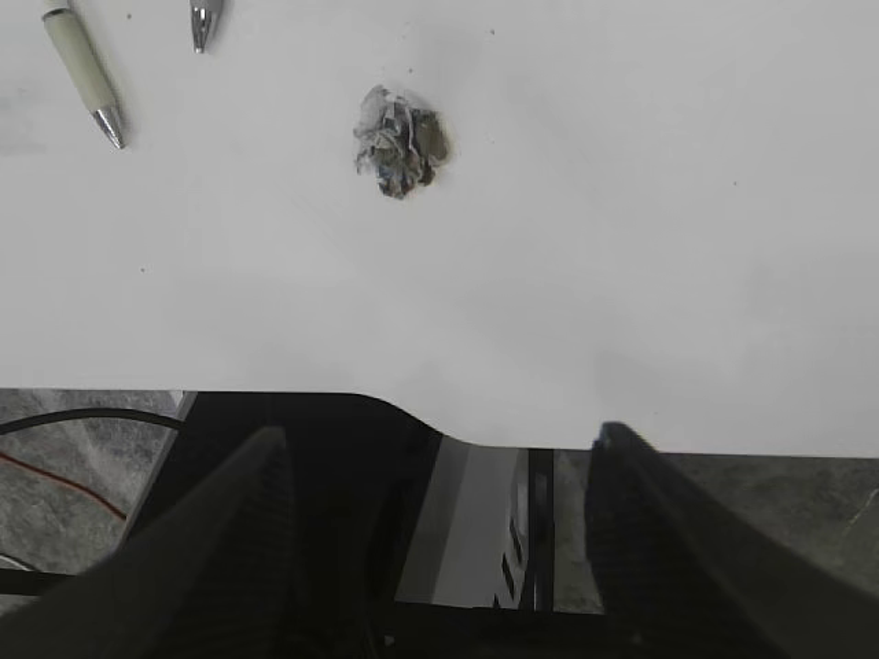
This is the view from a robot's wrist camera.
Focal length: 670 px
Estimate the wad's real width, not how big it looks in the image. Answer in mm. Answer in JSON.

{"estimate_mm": 37}

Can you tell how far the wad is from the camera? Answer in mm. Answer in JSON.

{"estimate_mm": 245}

